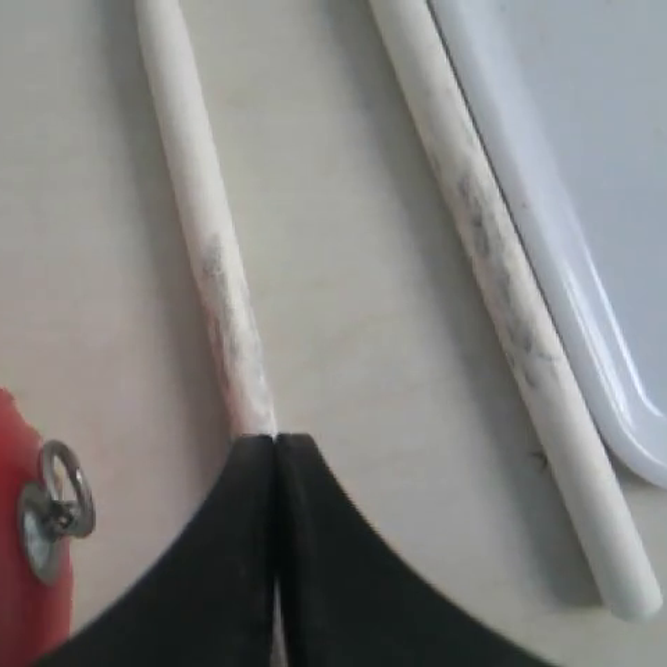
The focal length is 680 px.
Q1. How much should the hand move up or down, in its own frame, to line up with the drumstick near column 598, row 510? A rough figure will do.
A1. Down: 0.04 m.

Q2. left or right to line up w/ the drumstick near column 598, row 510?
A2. Right.

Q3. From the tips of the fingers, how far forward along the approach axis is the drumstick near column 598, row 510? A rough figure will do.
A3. ~0.05 m.

